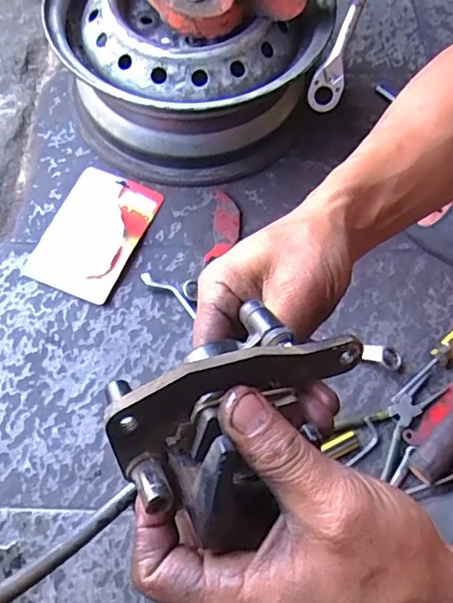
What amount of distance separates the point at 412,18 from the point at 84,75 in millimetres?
553

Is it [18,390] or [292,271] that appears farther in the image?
[18,390]

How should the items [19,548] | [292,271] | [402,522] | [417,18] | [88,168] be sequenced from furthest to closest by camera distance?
[417,18], [88,168], [19,548], [292,271], [402,522]

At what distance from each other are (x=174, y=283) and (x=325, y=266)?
363 millimetres

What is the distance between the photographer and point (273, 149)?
0.714 meters

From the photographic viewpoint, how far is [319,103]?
0.609m

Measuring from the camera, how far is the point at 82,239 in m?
0.652

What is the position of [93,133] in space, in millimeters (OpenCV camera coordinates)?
(-183, -230, 709)

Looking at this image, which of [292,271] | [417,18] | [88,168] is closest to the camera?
[292,271]

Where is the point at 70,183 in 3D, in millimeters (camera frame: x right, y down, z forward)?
(-209, -158, 696)

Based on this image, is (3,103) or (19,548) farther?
(3,103)

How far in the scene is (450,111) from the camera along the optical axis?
363 millimetres

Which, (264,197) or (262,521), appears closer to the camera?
(262,521)

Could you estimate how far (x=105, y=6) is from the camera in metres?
0.636

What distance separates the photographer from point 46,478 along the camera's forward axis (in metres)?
0.563

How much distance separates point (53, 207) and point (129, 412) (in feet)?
1.754

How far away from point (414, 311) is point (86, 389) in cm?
38.9

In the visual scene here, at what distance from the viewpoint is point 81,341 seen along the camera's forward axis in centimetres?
61.5

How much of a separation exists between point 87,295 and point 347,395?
31.7cm

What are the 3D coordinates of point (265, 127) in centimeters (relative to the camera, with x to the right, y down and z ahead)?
(5.0, -22.7, 68.5)

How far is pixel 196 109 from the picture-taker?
1.884ft

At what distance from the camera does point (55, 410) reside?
23.15 inches
